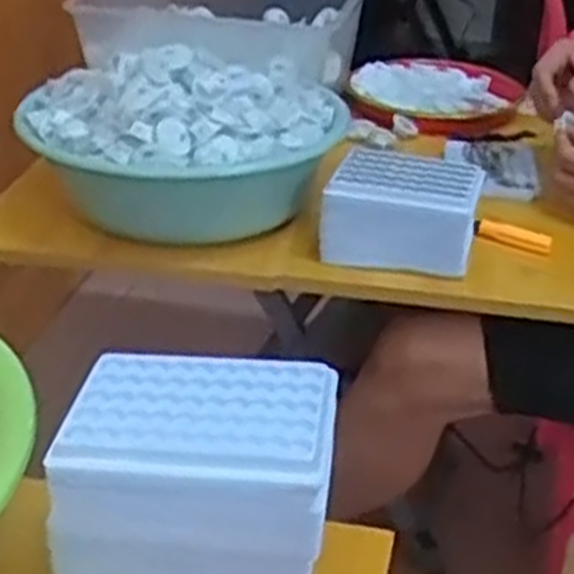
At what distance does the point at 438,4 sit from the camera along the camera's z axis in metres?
2.154

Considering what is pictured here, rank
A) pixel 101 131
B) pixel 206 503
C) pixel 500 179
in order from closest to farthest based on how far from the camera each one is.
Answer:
pixel 206 503 < pixel 101 131 < pixel 500 179

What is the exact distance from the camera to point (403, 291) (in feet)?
2.841

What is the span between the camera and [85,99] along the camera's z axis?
87.0 cm

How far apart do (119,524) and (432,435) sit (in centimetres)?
57.1

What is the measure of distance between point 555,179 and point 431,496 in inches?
18.83

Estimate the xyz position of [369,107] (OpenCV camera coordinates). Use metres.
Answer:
(0.092, -0.197, 1.139)

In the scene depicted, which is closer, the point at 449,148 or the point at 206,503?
the point at 206,503

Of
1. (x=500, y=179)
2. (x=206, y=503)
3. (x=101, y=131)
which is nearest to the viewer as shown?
(x=206, y=503)

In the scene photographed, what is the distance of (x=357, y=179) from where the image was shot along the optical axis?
868 mm

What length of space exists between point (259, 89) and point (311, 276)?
16.0 centimetres

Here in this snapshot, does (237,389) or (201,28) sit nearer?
(237,389)

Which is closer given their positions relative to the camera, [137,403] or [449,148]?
[137,403]

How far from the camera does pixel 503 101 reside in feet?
3.958

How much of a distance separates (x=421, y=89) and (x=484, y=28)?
51.46 inches

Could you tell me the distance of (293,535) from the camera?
484 millimetres

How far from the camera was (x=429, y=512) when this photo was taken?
1236 mm

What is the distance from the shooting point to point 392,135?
1.100m

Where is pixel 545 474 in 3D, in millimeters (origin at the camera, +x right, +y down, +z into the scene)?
(371, 269, 1445)

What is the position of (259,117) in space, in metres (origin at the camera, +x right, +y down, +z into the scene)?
(-0.022, -0.138, 0.852)

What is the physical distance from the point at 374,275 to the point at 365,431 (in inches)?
8.45

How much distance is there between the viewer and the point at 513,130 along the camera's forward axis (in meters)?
1.135

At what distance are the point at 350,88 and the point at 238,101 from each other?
0.338 metres
